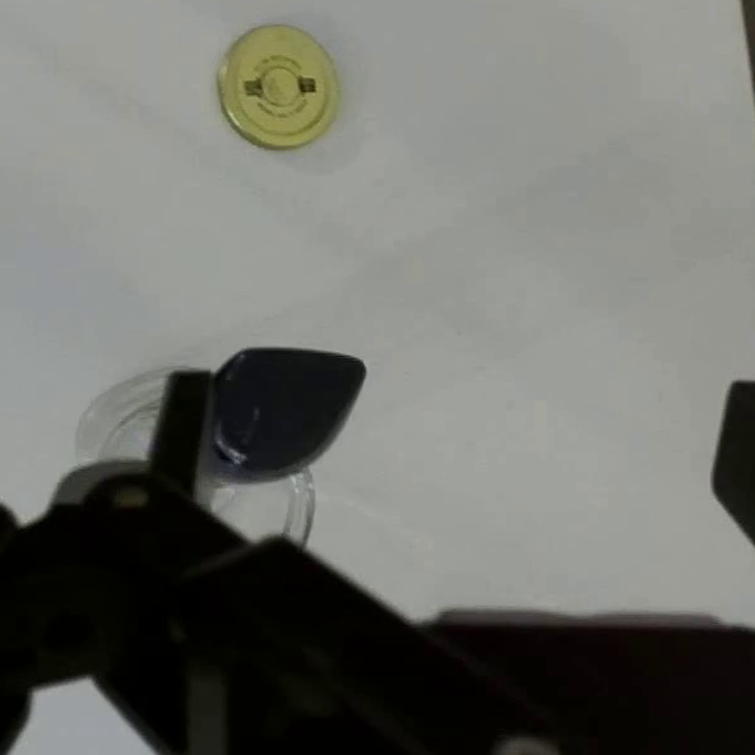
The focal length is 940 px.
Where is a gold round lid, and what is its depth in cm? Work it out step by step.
Pixel: (277, 77)
Endpoints: (234, 43), (322, 132)
Span in the image = √((322 - 234)² + (132 - 43)²) = 125 px
True span ≈ 6.7 cm
Distance = focal length × true span / span in the image = 940 × 6.7 / 125 = 50.4 cm
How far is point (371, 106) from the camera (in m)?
0.532
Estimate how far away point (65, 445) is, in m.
0.479
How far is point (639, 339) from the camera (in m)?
0.582
